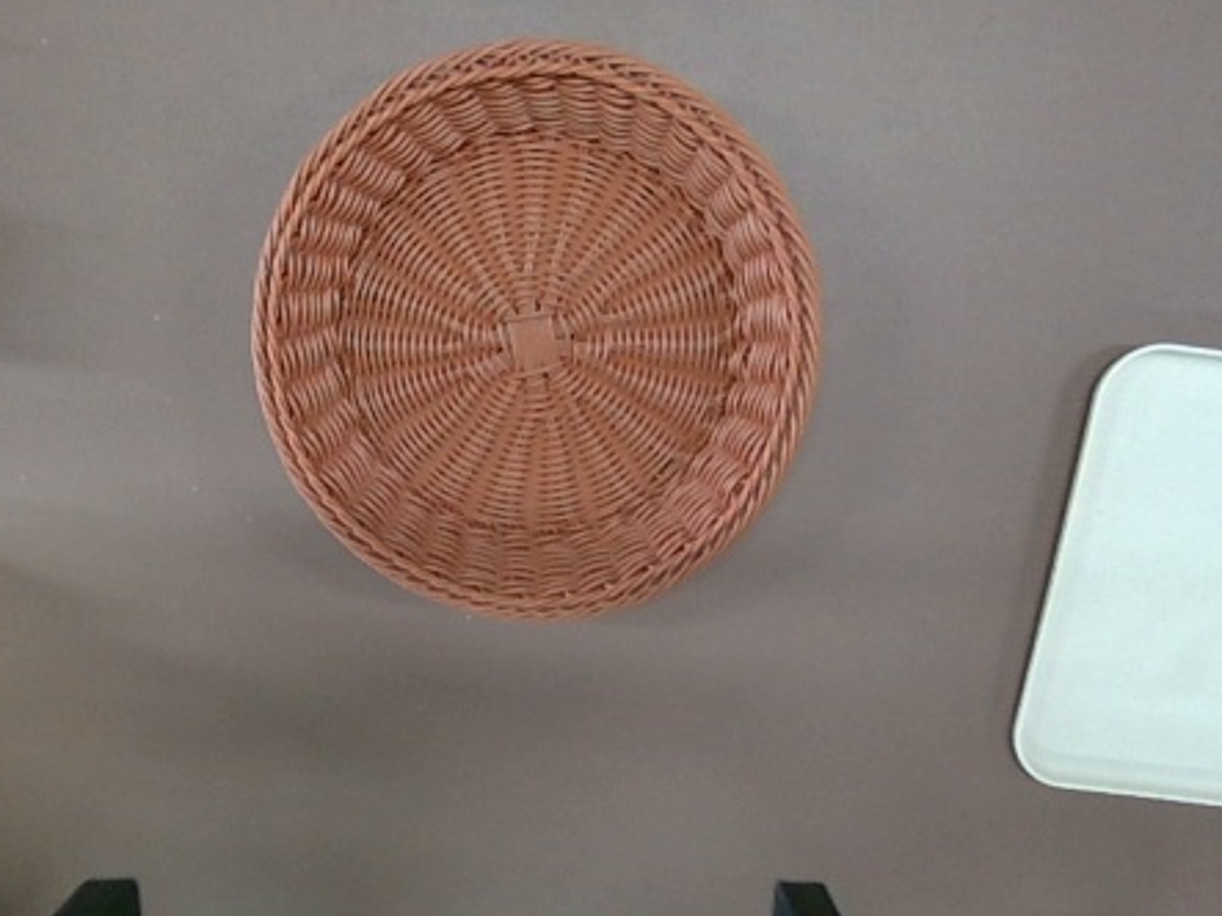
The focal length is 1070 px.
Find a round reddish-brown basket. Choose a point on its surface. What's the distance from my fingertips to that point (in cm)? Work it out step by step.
Where the fingertips would meet: at (466, 898), depth ≈ 16.3 cm
Round reddish-brown basket: at (542, 285), depth ≈ 58.4 cm
Ahead = object depth - fingertip depth = 58.4 - 16.3 = 42.1 cm
Right of the fingertips ≈ 1.0 cm
Down from the fingertips ≈ -20.0 cm
Straight-line distance = √(ahead² + right² + down²) = √(42.1² + 1.0² + (-20.0)²) = 46.6 cm
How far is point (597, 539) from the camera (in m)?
0.61
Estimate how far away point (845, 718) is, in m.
0.65
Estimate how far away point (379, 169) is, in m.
0.56
